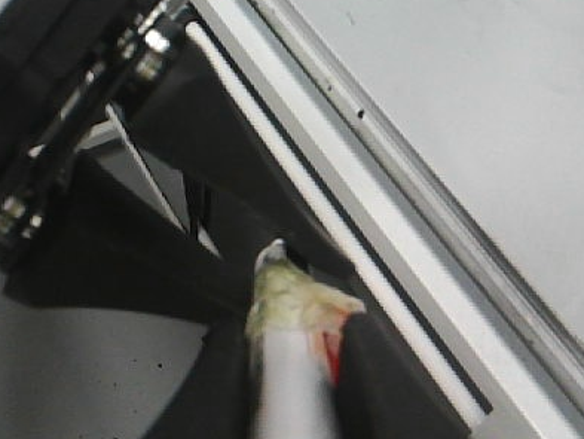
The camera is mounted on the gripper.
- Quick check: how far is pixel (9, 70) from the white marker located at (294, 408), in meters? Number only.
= 0.078
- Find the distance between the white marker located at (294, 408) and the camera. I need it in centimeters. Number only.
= 9.4
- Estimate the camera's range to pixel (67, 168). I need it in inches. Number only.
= 6.2
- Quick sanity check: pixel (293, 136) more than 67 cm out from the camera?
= no
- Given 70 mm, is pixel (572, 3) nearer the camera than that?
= no
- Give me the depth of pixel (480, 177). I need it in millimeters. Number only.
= 244
